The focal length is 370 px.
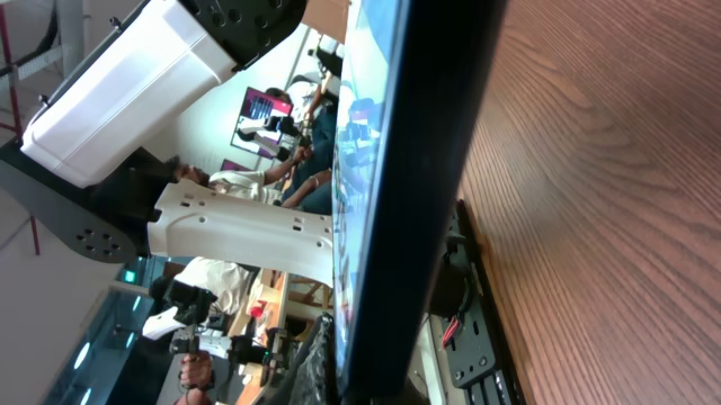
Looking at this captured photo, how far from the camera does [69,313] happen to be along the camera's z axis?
363.4 cm

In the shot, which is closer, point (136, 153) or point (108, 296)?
point (136, 153)

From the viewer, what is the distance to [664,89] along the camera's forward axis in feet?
1.020

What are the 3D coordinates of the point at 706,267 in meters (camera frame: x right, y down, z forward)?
(0.234, 0.044, 0.242)

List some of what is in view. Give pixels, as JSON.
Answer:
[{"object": "phone", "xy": [417, 169]}]

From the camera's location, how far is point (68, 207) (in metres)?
0.287

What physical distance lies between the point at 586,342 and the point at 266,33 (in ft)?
1.094

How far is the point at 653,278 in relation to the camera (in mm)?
268

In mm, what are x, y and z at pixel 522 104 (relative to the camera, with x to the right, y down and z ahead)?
(220, -130, 484)

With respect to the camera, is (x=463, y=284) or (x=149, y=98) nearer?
(x=149, y=98)

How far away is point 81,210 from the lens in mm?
290

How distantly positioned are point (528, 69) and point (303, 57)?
3458mm

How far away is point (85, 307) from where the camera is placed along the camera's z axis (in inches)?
147.92

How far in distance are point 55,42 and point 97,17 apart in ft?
1.562

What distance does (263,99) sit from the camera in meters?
2.727

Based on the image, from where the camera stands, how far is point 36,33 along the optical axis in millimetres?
2910

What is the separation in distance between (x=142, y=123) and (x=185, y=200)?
10.1cm

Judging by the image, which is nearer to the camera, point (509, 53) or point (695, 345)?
point (695, 345)
